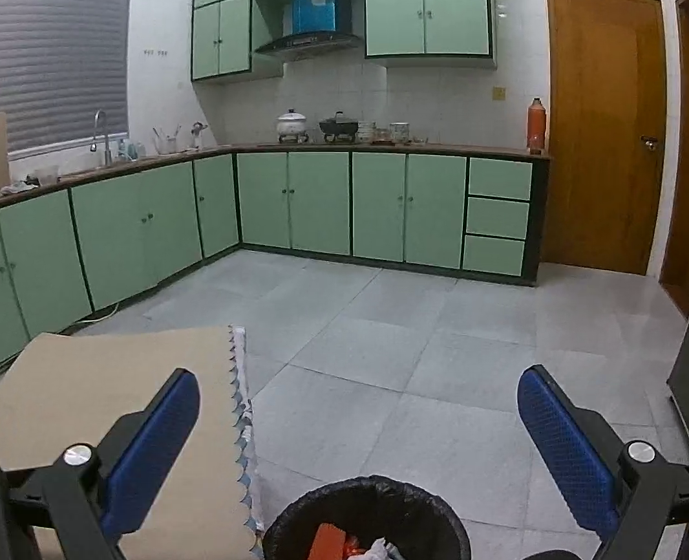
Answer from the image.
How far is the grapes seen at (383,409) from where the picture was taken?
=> not found
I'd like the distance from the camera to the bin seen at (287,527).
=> 0.617 m
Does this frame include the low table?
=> yes
